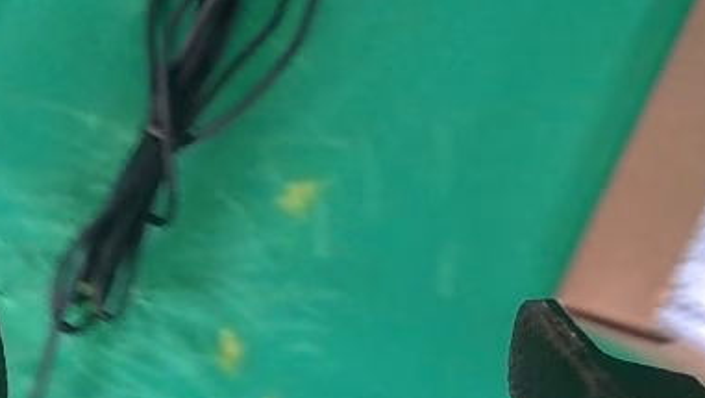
(1) Does the point at (618, 180) fall at a range of less than 20 cm from the camera? Reply YES or NO.
Solution: NO
(2) Using depth, how far is the point at (350, 232) from the point at (408, 254)? I need it in cm.
Solution: 2.7
(3) the depth at the point at (408, 254)? I need it in cm.
Solution: 31.2
(4) For the point at (685, 326) and the point at (433, 232), how much farther from the camera is the first? I need it in cm.
Solution: 6.7
(5) Is the point at (350, 232) at less than 14 cm from the camera? Reply YES or NO.
Solution: NO
(6) In this picture, how far from the camera is the point at (198, 80)? I need it in cm.
Solution: 25.6
